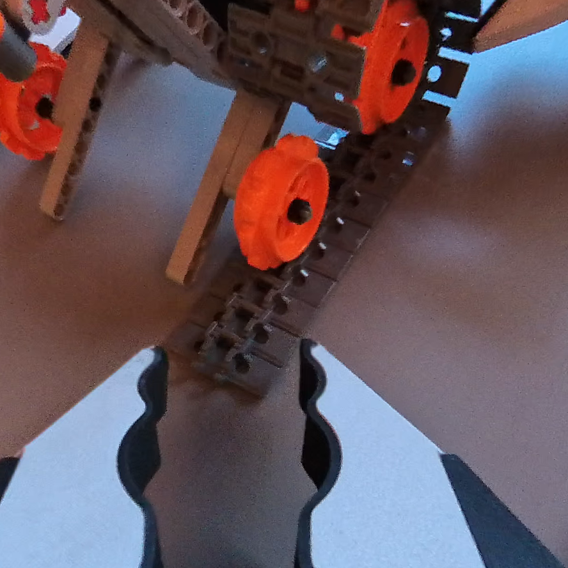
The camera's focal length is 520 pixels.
The distance between the lens and point <418, 229> is 19 centimetres.
The depth of point <197, 480> is 15 centimetres.
Comparing point <12, 89> and point <177, 448>, the more distant object is point <12, 89>.
Point <163, 315> lies at roughly 18 centimetres from the camera.
